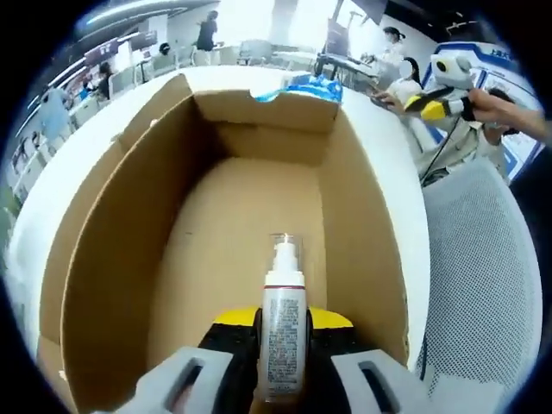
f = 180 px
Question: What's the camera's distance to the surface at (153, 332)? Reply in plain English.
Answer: 10.1 cm, roughly.

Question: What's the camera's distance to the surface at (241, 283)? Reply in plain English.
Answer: 13.8 cm, roughly.

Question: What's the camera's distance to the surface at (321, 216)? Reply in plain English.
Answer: 18.2 cm, roughly.

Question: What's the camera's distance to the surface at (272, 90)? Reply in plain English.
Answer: 38.3 cm, roughly.

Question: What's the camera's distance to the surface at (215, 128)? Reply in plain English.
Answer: 16.9 cm, roughly.

